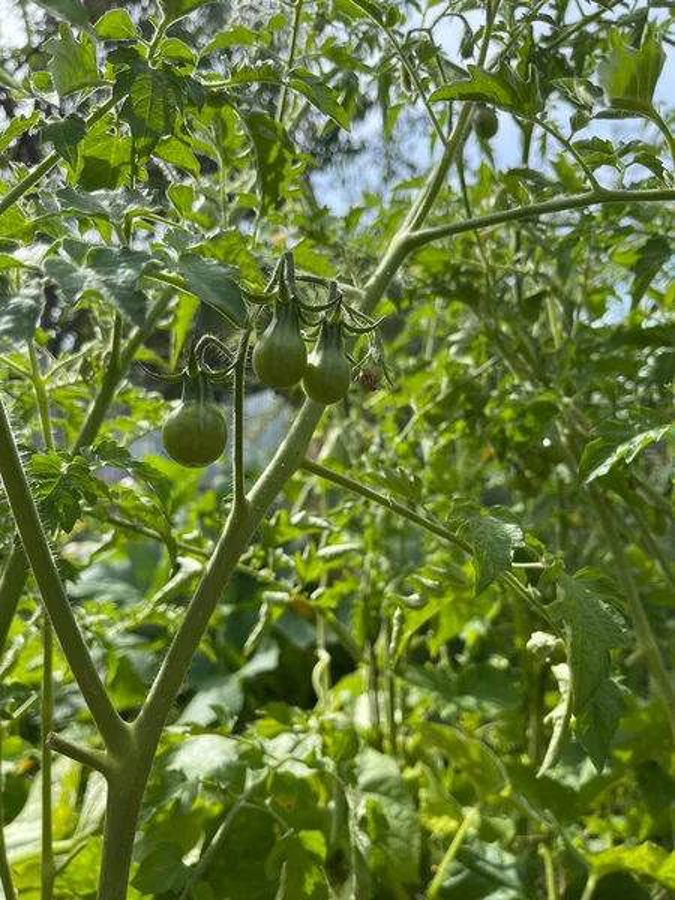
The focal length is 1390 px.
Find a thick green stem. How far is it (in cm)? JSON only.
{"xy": [183, 653], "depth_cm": 64.0}
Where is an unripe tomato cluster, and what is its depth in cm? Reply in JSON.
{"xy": [272, 365], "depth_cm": 58.0}
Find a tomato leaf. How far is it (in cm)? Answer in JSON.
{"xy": [590, 632], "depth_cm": 65.9}
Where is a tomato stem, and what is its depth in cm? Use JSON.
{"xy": [239, 423], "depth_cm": 60.4}
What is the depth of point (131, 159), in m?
0.653
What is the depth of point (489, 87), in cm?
61.9
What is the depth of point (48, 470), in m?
0.648
